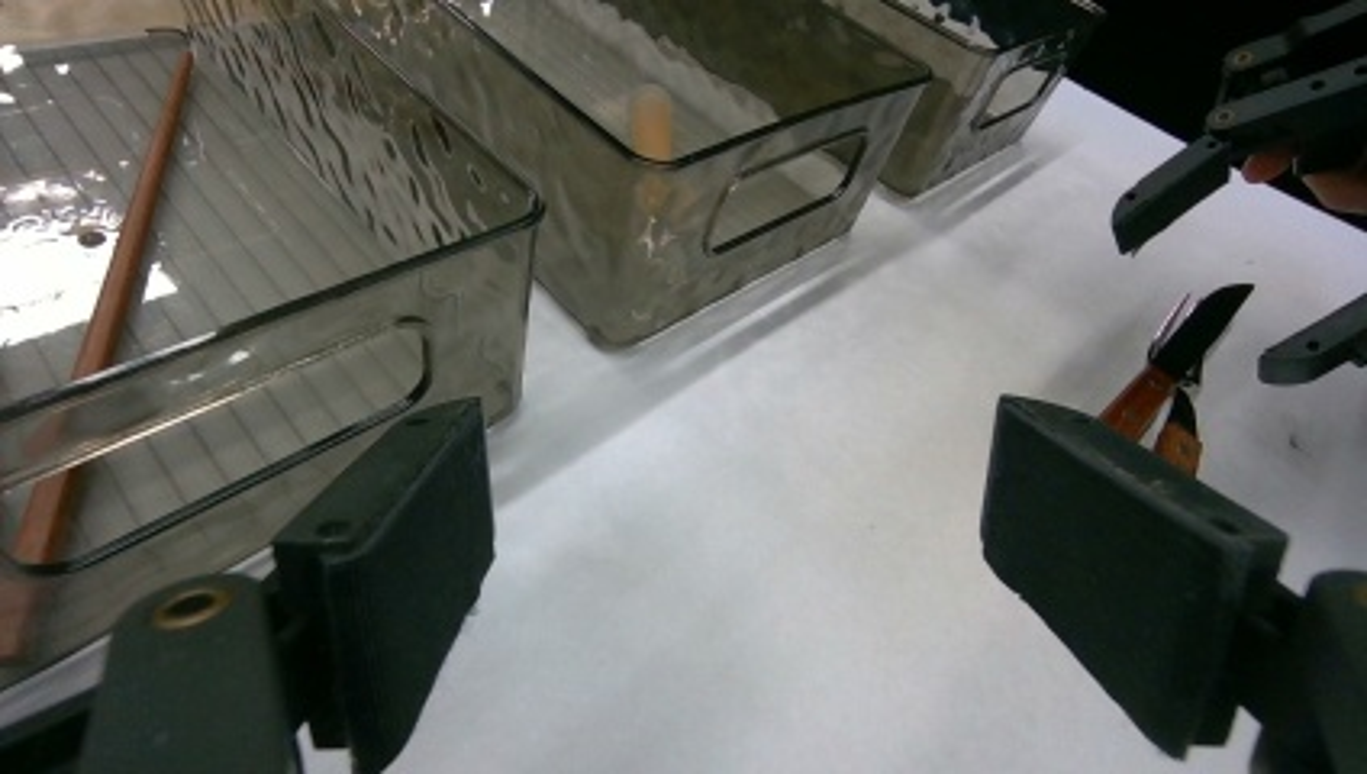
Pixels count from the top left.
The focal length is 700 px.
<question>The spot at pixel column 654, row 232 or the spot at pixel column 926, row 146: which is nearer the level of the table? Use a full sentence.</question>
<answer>The one that's lower is the spot at pixel column 926, row 146.</answer>
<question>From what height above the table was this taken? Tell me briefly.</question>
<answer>The lens's height over the table is 17.9 cm.</answer>
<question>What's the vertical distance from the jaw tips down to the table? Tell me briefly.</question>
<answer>The tool tip's height over the table is 9.3 cm.</answer>
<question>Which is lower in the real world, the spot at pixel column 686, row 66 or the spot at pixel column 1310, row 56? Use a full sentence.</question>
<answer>The one that's lower is the spot at pixel column 686, row 66.</answer>
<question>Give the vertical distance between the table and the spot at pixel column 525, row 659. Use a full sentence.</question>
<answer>The spot at pixel column 525, row 659 is 0.0 cm above the table.</answer>
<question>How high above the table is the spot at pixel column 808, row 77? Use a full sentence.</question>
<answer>Relative to the table, the height of the spot at pixel column 808, row 77 is 4.8 cm.</answer>
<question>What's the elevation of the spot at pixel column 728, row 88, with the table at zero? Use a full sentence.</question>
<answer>Relative to the table, the height of the spot at pixel column 728, row 88 is 2.2 cm.</answer>
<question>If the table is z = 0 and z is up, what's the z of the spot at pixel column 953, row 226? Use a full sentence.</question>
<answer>Relative to the table, the height of the spot at pixel column 953, row 226 is 0.0 cm.</answer>
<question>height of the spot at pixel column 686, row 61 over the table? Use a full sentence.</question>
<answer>Relative to the table, the height of the spot at pixel column 686, row 61 is 2.0 cm.</answer>
